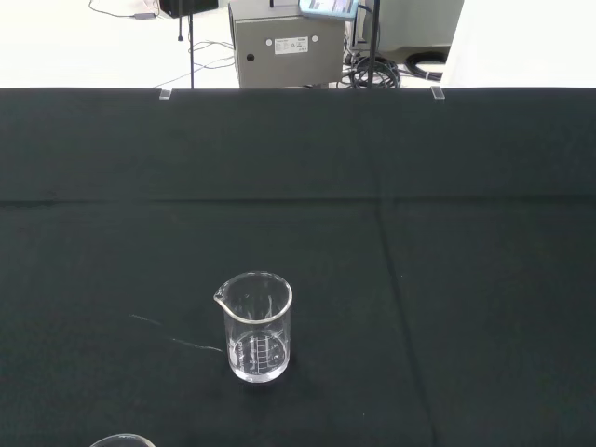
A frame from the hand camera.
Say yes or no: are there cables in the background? Yes, there are cables in the background.
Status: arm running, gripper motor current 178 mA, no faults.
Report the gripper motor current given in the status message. The gripper motor current is 178 mA.
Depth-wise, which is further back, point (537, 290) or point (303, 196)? From the camera's viewpoint, the farther of point (537, 290) and point (303, 196) is point (303, 196).
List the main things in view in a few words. Glass beaker, part of another glass rim, black cloth, grey box, cables
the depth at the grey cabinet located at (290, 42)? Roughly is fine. In camera coordinates, the grey cabinet located at (290, 42) has a depth of 2.21 m.
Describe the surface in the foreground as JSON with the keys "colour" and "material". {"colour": "black", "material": "cloth"}
